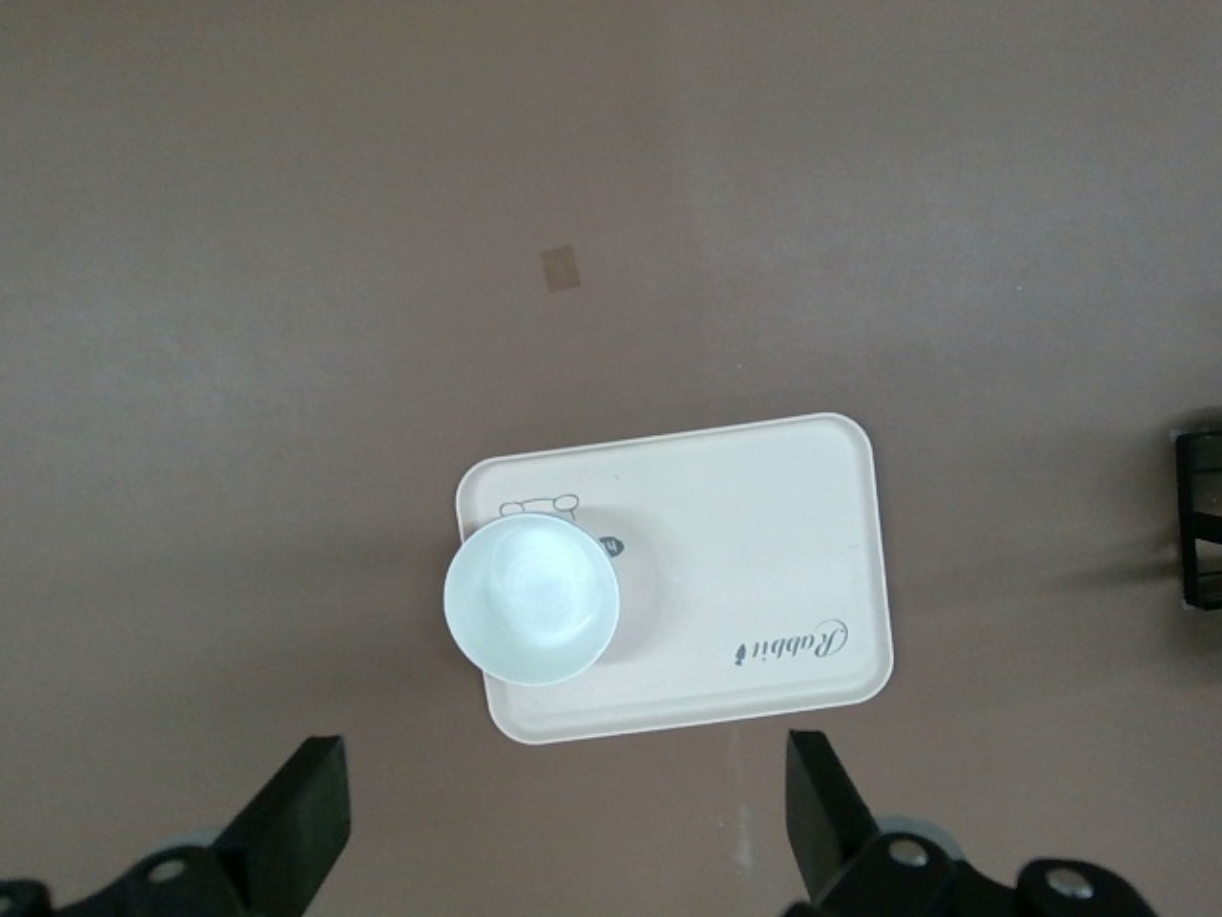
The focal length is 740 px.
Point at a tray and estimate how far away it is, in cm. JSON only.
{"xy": [739, 535], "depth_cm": 54.7}
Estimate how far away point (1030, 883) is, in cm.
9.6
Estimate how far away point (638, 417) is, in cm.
54.2
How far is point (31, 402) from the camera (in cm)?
54.8
